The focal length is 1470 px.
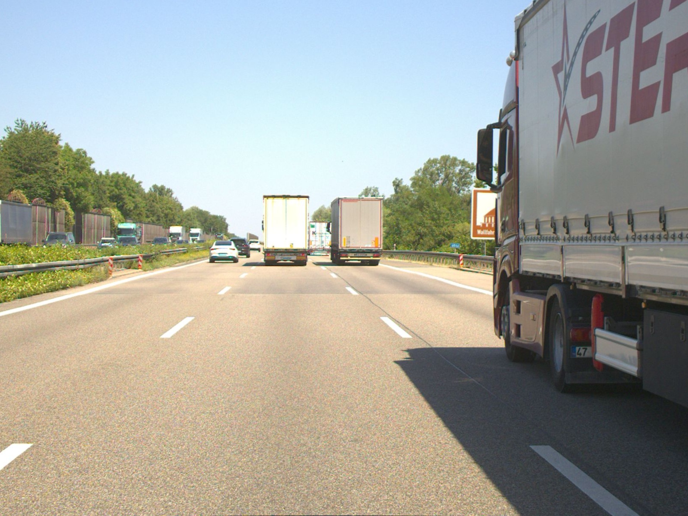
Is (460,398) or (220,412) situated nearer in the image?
(220,412)

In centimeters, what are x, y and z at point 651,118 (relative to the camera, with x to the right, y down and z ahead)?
(225, -102, 1081)

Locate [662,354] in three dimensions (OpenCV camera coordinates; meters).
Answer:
(2.33, 0.70, 10.82)

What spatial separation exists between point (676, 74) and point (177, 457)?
430 centimetres

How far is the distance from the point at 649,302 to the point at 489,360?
22.3 ft

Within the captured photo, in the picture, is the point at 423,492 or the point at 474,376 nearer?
the point at 423,492

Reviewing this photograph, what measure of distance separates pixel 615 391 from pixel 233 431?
3.45m

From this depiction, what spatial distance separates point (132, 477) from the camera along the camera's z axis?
369 inches

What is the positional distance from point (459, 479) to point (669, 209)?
97.5 inches

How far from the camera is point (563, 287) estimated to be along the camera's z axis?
1639cm

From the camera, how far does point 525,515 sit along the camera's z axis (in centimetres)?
816

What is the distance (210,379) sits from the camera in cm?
1593

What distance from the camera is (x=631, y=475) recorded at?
9.57 metres

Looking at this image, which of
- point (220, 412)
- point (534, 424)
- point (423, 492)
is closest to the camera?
point (423, 492)

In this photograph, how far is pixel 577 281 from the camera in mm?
13997

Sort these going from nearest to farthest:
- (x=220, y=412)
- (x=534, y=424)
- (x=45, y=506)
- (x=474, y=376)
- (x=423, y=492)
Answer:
(x=45, y=506) < (x=423, y=492) < (x=534, y=424) < (x=220, y=412) < (x=474, y=376)

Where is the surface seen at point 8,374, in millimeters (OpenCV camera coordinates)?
(-3757, 1291, 16434)

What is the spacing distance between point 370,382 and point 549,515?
7479 mm

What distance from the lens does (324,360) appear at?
18.3m

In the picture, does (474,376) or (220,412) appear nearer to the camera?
(220,412)

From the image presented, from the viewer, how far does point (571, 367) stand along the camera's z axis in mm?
15174

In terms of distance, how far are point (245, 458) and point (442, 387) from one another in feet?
16.8

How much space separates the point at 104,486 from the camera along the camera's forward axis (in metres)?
8.99
